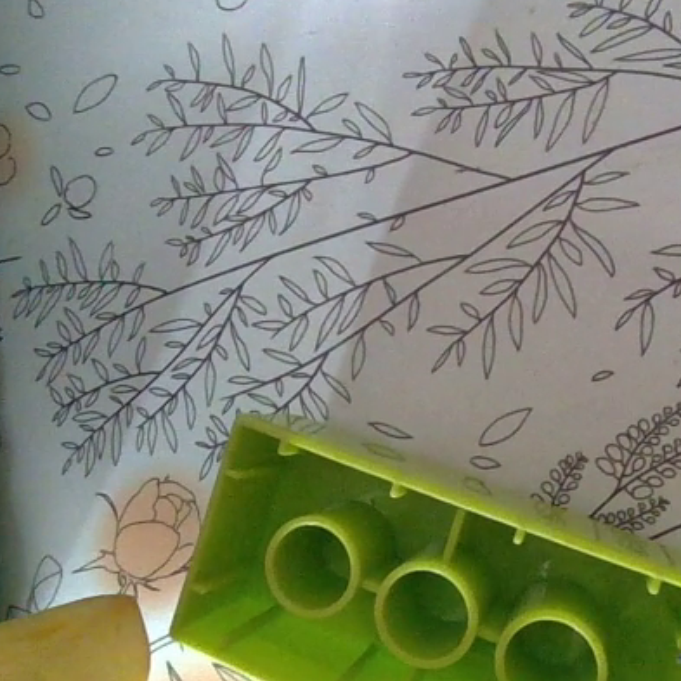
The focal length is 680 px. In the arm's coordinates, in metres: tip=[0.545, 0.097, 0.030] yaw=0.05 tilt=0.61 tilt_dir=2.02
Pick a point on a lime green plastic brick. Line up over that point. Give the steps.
Lime green plastic brick: pixel (579, 610)
Spot straight below the gripper: (429, 626)
Error right in the image ≈ 0.020 m
Error up in the image ≈ 0.003 m
Image right, in the arm's axes = (cos(yaw), sin(yaw)) = (cos(0.05), sin(0.05)) = (0.999, 0.050)
Image up, in the arm's axes = (-sin(yaw), cos(yaw)) = (-0.050, 0.999)
Move = error right × image right + error up × image up = 0.020 × (0.999, 0.050) + 0.003 × (-0.050, 0.999) = (0.020, 0.004) m
Goal = tip + move = (0.545, 0.097) + (0.020, 0.004) = (0.565, 0.101) m
Distance to move = √(0.020² + 0.004²) = 0.02040 m
Lined up before moving (within 0.02 m)? 0.02040 ≥ 0.02, so no
